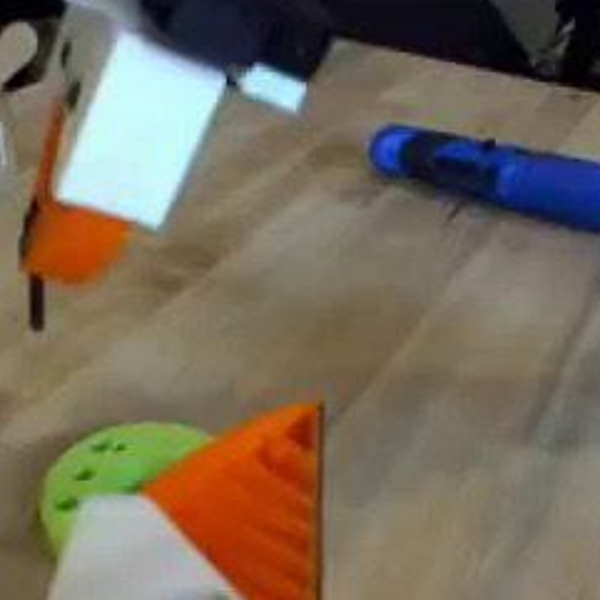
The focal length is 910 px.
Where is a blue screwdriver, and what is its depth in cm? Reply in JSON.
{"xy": [578, 192], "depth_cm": 65.1}
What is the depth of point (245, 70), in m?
0.248
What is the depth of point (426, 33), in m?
1.796
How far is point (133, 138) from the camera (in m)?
0.253
